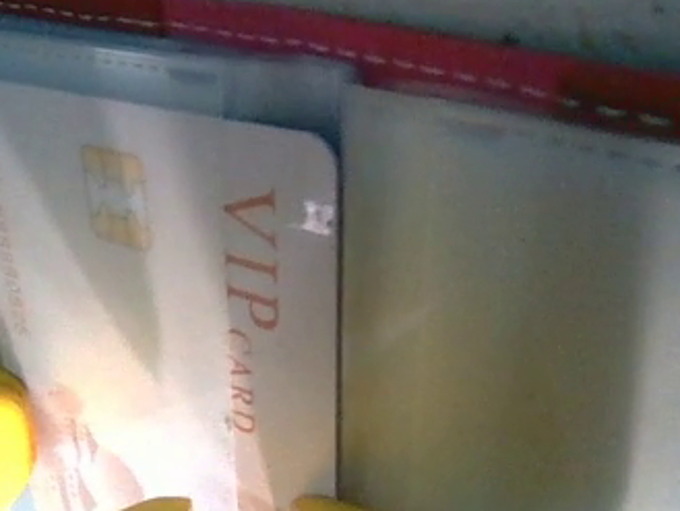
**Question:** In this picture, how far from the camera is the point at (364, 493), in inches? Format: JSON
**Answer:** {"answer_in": 3.5}

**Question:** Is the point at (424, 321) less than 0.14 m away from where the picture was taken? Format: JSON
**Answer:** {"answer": true}

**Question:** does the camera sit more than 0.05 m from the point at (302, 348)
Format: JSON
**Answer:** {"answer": true}

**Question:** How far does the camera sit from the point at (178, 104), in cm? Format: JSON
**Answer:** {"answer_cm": 7.9}

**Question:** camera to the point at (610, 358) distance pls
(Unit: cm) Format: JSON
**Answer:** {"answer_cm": 7.0}

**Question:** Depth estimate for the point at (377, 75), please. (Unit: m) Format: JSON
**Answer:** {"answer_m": 0.071}

